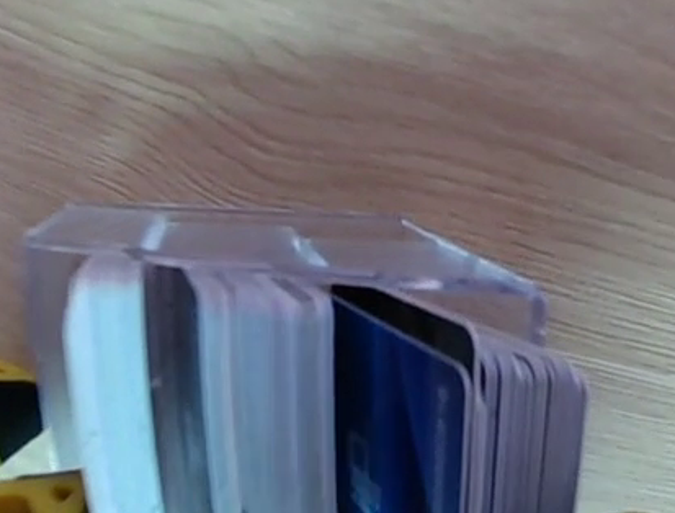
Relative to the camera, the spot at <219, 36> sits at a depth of 160 mm.
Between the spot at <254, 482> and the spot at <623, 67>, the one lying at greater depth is the spot at <623, 67>.
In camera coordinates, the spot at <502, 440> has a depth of 84 mm.
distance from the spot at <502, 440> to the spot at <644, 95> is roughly 101 mm
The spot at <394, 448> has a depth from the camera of 99 mm.
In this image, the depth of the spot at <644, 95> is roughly 147 mm.
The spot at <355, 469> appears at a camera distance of 110 mm.
